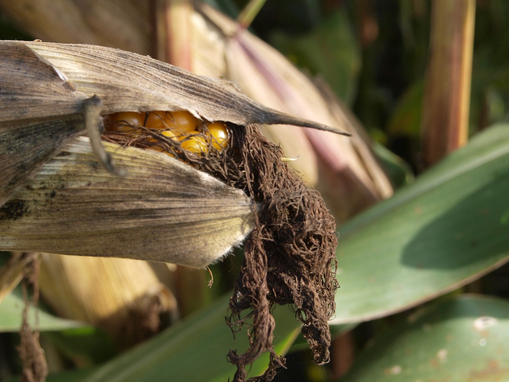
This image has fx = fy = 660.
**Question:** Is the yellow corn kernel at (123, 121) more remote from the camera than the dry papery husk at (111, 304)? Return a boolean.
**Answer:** False

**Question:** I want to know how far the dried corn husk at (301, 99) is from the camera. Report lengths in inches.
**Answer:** 11.4 inches

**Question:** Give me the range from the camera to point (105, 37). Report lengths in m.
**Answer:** 0.273 meters

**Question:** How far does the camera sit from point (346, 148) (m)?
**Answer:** 0.297 meters

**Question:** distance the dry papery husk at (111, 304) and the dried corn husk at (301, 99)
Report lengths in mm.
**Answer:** 119 millimeters

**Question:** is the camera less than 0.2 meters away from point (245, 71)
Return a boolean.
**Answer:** False

